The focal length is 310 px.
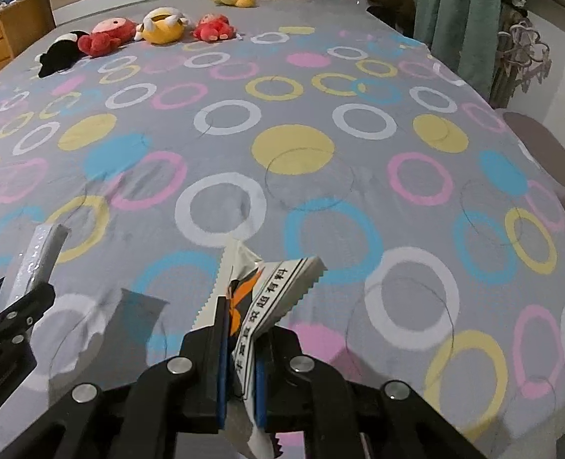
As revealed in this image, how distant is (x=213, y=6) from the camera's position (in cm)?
109.7

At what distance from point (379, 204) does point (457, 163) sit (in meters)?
0.181

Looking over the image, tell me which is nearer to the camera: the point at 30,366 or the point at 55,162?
the point at 30,366

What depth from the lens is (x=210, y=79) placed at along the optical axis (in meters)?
0.548

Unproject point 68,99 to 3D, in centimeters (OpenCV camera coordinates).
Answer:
(-47.8, -30.7, 53.4)

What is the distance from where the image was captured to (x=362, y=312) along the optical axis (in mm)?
263

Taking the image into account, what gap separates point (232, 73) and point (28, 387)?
0.623 m

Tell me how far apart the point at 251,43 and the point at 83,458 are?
0.862m

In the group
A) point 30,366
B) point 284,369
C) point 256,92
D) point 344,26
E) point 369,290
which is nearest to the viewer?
point 284,369

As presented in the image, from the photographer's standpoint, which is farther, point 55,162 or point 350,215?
point 55,162

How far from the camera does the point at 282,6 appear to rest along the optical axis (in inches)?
41.64

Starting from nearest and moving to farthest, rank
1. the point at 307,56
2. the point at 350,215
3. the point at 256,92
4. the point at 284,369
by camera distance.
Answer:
the point at 284,369 → the point at 350,215 → the point at 256,92 → the point at 307,56

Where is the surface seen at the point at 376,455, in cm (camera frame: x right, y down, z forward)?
(2.3, 5.1, 5.4)

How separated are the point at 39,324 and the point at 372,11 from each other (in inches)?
64.58

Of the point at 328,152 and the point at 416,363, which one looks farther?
the point at 328,152

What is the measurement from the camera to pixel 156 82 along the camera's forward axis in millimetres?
548

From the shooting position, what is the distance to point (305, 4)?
3.577 feet

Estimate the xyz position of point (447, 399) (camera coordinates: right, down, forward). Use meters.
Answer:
(0.149, 0.144, 0.210)

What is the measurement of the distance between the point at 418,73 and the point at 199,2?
1.170 metres

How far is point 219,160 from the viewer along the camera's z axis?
0.386m

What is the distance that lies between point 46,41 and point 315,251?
5.836 feet

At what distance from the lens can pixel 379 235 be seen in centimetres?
32.0

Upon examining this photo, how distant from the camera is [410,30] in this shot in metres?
1.168
